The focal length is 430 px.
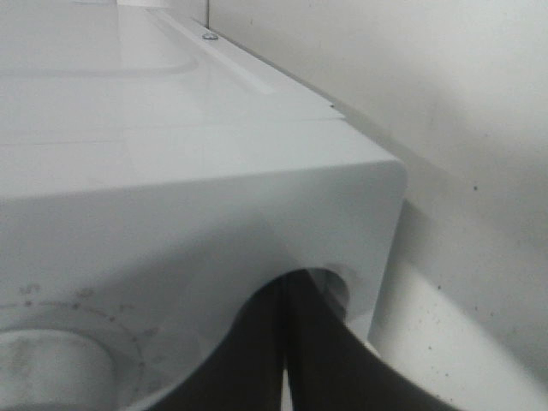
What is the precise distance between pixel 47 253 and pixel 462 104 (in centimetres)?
10.2

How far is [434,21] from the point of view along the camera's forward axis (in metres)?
0.119

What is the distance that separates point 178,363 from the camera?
10.2cm

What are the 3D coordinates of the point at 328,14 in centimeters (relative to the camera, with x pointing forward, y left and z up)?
(16.6, -2.1, 6.8)

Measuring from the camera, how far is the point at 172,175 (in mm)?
84

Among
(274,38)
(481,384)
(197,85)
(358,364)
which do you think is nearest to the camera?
(358,364)

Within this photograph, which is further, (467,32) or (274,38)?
(274,38)

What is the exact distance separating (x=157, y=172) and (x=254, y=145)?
0.027m

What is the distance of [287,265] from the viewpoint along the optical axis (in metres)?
0.103

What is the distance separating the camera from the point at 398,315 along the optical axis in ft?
0.470

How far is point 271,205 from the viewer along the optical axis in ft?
0.307

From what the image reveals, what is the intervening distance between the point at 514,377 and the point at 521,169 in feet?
0.167

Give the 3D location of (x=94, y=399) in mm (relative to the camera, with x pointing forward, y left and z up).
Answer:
(79, 33, -38)

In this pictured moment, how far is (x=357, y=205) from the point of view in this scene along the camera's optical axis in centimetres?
10.4

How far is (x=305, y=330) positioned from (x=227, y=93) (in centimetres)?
8.3

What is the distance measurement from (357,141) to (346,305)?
1.80 inches

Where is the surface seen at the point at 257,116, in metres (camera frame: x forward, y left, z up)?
(0.121, 0.005, 0.021)

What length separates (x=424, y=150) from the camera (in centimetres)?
12.6

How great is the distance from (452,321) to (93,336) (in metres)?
0.094

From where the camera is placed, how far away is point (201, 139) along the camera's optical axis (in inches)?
3.98

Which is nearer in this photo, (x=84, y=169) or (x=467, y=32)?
(x=84, y=169)

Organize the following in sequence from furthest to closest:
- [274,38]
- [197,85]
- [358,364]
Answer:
[274,38]
[197,85]
[358,364]

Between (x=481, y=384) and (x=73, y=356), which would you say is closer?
(x=73, y=356)
